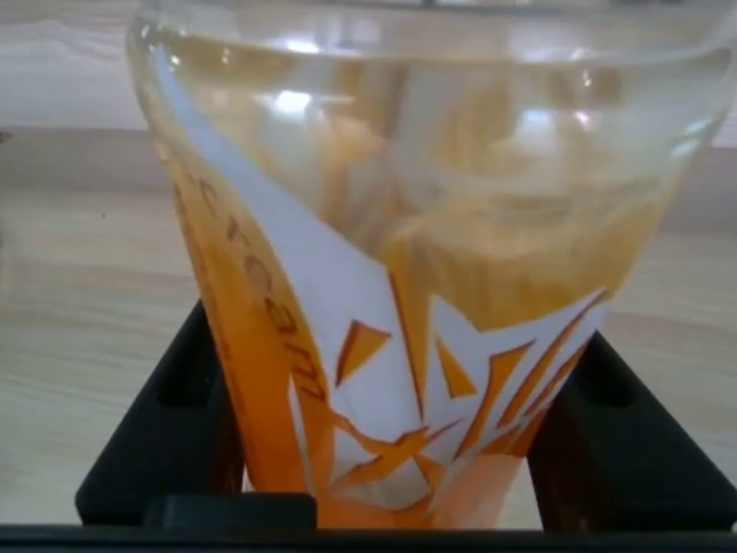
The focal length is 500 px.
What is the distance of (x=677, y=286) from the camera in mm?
260

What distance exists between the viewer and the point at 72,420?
203 mm

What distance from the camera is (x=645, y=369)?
0.218 meters

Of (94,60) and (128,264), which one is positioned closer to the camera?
(128,264)

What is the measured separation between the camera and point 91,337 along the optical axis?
244 mm

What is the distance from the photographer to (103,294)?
27.2 cm

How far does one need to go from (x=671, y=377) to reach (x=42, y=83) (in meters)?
0.558

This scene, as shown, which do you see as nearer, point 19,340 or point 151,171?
point 19,340

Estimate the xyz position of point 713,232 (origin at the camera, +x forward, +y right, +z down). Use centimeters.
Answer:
(29.5, 19.5, -2.5)

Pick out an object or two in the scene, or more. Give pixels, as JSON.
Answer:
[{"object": "bottle", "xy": [436, 307]}]

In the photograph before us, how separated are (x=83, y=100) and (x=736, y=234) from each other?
535mm

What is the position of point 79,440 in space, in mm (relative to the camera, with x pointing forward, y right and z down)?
(195, -116, 65)

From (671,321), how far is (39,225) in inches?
15.22

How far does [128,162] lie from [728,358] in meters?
0.427

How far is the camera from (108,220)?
0.337 metres

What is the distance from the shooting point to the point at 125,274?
11.24 inches

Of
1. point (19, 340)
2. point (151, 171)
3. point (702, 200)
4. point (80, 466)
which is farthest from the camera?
point (151, 171)

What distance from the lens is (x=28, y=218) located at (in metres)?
0.345
